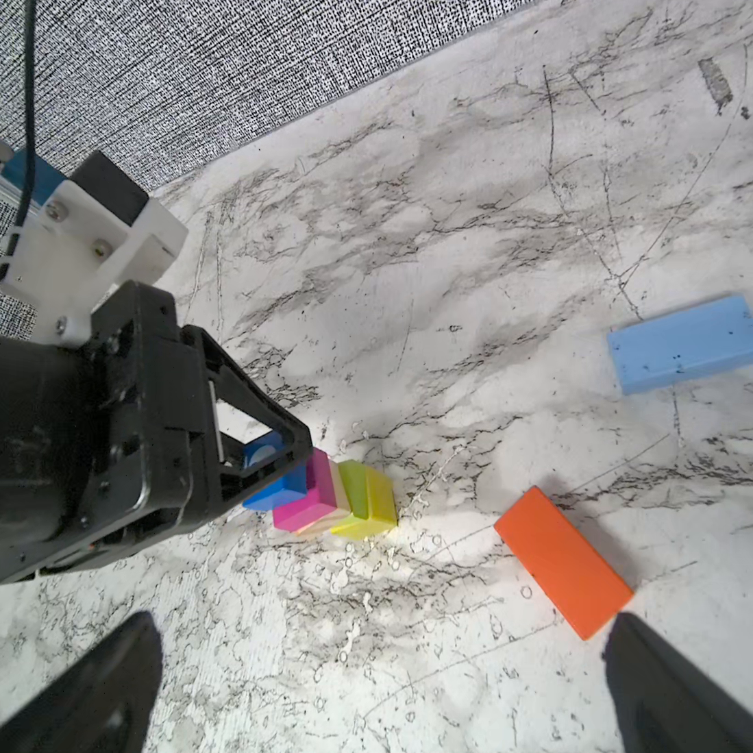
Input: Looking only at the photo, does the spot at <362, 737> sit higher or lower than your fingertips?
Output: Lower
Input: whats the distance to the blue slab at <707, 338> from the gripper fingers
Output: 206 millimeters
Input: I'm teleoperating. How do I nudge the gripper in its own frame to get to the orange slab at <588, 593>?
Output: Right by 91 millimeters; down by 82 millimeters; forward by 78 millimeters
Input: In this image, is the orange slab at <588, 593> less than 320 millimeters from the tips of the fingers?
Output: Yes
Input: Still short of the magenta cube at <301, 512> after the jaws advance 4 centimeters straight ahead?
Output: Yes
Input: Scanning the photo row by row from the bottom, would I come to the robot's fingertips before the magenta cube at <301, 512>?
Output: Yes
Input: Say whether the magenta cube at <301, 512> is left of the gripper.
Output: Yes
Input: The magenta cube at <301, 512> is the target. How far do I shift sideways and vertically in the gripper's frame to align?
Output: Left by 39 millimeters; down by 66 millimeters
